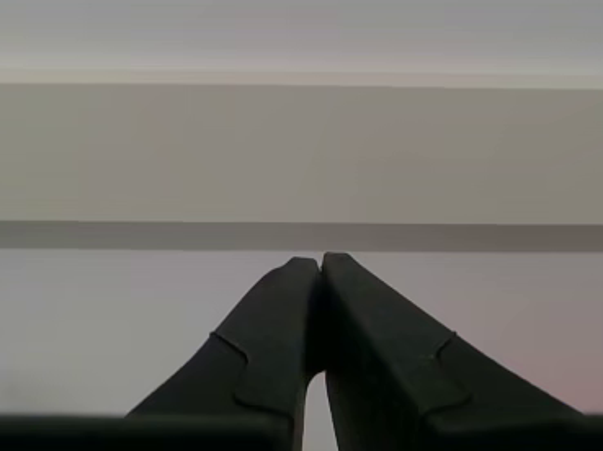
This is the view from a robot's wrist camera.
How far away from the viewer does point <430, 342> sit in cm? No need to be exact. Answer in JSON.
Answer:
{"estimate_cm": 7}
What depth would a depth sensor at the camera report for point <554, 427> in cm? No need to be exact. Answer in JSON.
Answer:
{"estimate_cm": 4}
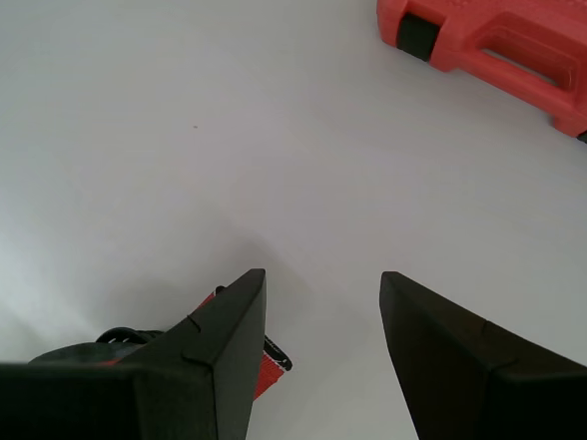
How far away from the viewer does point <431, 211> sit in cm? No need to be exact. Answer in JSON.
Answer:
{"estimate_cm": 35}
What depth would a depth sensor at the camera report for point <455, 254> in cm? No need to be exact. Answer in JSON.
Answer:
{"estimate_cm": 34}
